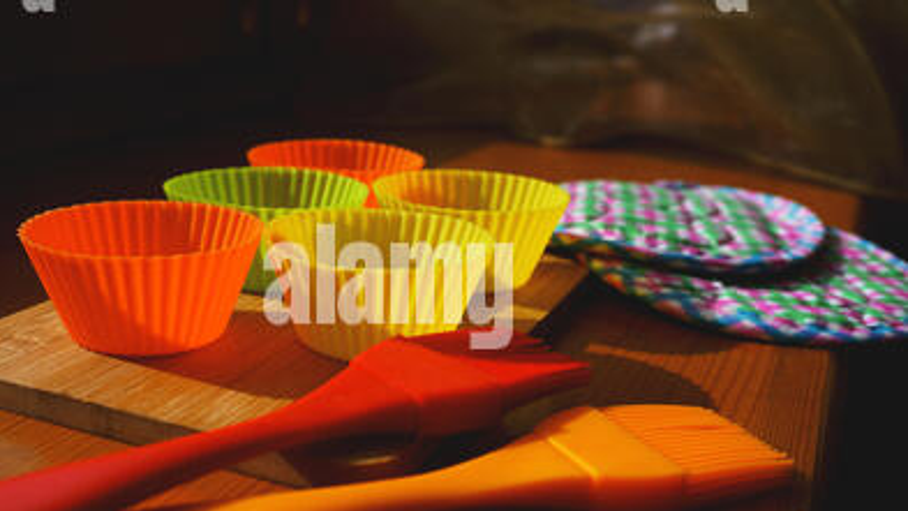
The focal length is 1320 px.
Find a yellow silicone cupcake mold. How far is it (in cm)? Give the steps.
Pixel: (377, 283)
Endpoints: (280, 280), (484, 267)
Size in pixels = sqrt((484 - 280)**2 + (280 - 267)**2) = 204 px
True size ~ 6.0 cm
Distance = focal length * true size / size in pixels = 1320 * 6.0 / 204 = 38.8 cm
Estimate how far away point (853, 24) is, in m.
0.749
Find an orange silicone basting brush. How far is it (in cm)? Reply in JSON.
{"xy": [509, 475], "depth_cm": 33.3}
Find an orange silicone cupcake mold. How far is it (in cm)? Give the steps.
Pixel: (142, 271)
Endpoints: (35, 269), (246, 273)
Size in pixels = sqrt((246 - 35)**2 + (273 - 269)**2) = 211 px
True size ~ 6.2 cm
Distance = focal length * true size / size in pixels = 1320 * 6.2 / 211 = 38.8 cm
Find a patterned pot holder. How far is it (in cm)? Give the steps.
Pixel: (687, 225)
Endpoints: (564, 216), (823, 237)
Size in pixels = sqrt((823 - 564)**2 + (237 - 216)**2) = 260 px
True size ~ 10.8 cm
Distance = focal length * true size / size in pixels = 1320 * 10.8 / 260 = 54.8 cm
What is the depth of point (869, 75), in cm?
75.0
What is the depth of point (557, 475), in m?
0.334
